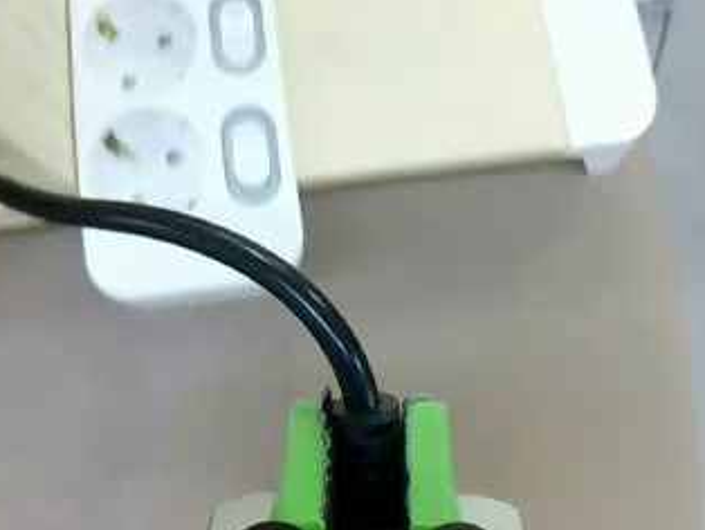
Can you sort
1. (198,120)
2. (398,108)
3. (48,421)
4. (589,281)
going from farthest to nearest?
1. (589,281)
2. (48,421)
3. (398,108)
4. (198,120)

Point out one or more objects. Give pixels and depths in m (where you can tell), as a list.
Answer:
- strip [165, 55]: 0.254 m
- cable [268, 261]

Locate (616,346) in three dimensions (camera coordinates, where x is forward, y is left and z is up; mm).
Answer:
(346, -117, -37)

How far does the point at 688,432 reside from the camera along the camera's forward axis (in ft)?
1.134

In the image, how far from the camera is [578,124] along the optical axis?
0.297 m

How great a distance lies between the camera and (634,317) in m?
0.348

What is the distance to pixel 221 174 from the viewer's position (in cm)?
25.0

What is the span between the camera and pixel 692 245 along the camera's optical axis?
1.295m

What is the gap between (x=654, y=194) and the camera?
1.160 feet

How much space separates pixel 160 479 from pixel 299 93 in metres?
0.169

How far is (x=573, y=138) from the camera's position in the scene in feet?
0.974

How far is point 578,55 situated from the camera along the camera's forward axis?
0.299 meters

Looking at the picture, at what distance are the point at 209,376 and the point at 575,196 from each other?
0.177 m

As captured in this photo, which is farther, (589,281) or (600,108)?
(589,281)

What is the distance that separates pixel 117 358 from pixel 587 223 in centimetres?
21.2

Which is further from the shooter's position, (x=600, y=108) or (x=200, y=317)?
(x=200, y=317)

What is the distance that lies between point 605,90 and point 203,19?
0.154 metres

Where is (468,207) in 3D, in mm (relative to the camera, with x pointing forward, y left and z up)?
(348, -50, 24)
